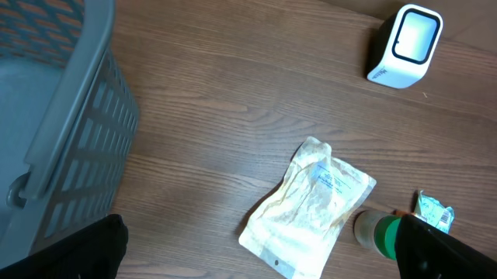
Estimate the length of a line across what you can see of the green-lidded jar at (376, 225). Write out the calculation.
Actual span ≈ 6.8 cm
Edge pixels: (374, 250), (378, 210)
Span in pixels = √((378 - 374)² + (250 - 210)²) = 40 px
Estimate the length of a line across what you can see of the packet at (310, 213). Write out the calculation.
Actual span ≈ 12.3 cm
Edge pixels: (277, 190), (339, 233)
Span in pixels = √((339 - 277)² + (233 - 190)²) = 75 px
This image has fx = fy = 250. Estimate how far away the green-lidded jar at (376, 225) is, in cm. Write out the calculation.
Depth = focal length · actual span / span in pixels = 250 · 6.8 / 40 = 42.5 cm
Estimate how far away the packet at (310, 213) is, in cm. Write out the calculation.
Depth = focal length · actual span / span in pixels = 250 · 12.3 / 75 = 41.0 cm
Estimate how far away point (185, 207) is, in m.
0.417
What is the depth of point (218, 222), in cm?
42.1
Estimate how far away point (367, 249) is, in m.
0.452
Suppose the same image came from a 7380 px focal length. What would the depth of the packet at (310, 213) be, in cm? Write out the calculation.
Depth = focal length · actual span / span in pixels = 7380 · 12.3 / 75 = 1210.3 cm
